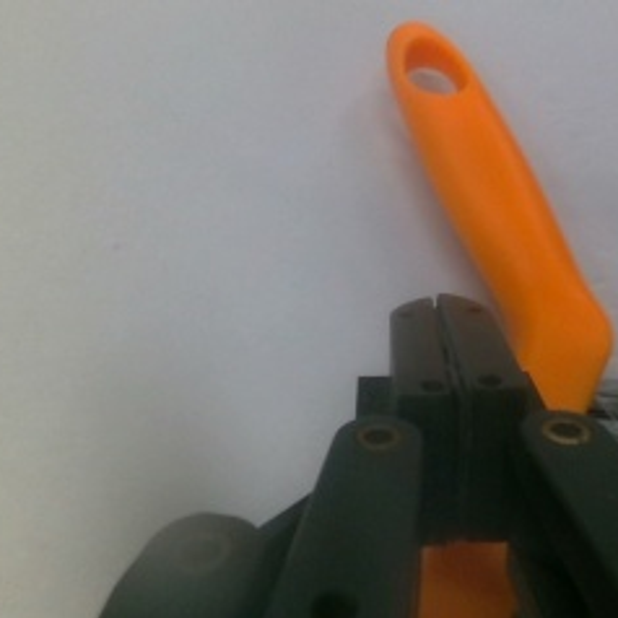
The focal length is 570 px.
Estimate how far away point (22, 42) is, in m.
0.191
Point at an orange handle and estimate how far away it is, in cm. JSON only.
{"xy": [484, 183], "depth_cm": 13.0}
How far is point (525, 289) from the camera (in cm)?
11.1
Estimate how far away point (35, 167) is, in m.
0.162
